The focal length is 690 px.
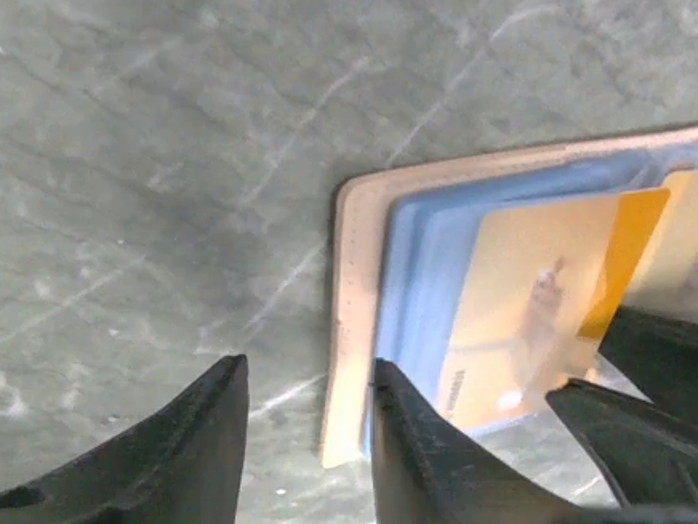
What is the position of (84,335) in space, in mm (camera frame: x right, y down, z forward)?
(-60, 17, 154)

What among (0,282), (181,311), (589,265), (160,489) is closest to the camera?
(160,489)

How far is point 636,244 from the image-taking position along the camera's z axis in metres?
0.192

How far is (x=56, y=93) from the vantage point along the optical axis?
119mm

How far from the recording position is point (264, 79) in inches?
5.17

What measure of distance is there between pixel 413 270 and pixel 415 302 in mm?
11

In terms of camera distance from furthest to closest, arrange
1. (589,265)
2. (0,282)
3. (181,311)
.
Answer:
(589,265), (181,311), (0,282)

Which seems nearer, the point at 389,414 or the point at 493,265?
the point at 389,414

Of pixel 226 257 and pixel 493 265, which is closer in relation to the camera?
pixel 226 257

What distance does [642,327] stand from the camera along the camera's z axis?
8.00 inches

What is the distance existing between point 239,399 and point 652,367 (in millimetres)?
141

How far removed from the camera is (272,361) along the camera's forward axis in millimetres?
182

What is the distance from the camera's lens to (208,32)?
0.122 meters

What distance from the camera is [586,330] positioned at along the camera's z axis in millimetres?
209

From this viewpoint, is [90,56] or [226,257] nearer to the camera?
[90,56]

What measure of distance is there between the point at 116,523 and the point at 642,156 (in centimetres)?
16.2

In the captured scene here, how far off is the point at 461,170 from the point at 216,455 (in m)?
0.094

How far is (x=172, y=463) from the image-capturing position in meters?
0.086

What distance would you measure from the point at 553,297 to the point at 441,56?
3.24 inches

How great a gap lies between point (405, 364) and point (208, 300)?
0.197 ft

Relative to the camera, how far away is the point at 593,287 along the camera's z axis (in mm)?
197

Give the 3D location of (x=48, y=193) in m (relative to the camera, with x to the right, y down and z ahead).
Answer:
(-0.057, -0.013, 0.130)

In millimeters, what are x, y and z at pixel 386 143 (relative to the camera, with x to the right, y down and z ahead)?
(8, -25, 150)
